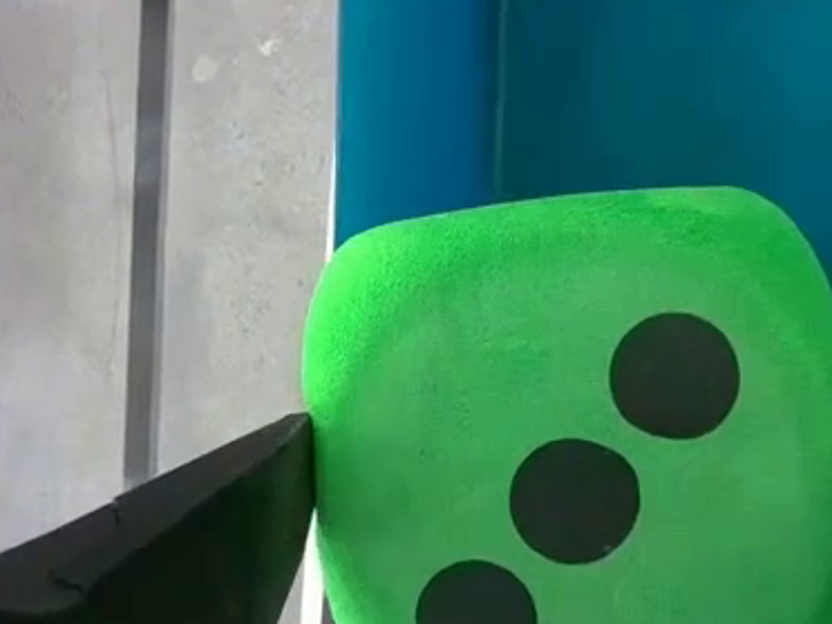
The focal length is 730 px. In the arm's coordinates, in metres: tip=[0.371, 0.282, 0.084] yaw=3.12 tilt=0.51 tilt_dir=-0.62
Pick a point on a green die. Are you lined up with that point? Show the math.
Green die: pixel (578, 383)
Going straight down, the gripper lands at: (583, 438)
Gap right in the picture: about 0.003 m
Gap up in the picture: about 0.010 m
Picture right, in the arm's axes = (cos(yaw), sin(yaw)) = (cos(3.12), sin(3.12)) = (-1.000, 0.022)
Picture up, in the arm's axes = (-sin(yaw), cos(yaw)) = (-0.022, -1.000)
Move = gap right * picture right + gap up * picture up = 0.003 * (-1.000, 0.022) + 0.010 * (-0.022, -1.000) = (-0.003, -0.010) m
Goal = tip + move = (0.371, 0.282) + (-0.003, -0.010) = (0.368, 0.272) m
Length of the move = sqrt((-0.003)^2 + (-0.010)^2) = 0.010 m
Lined up (within 0.02 m)? 0.010 < 0.02, so yes
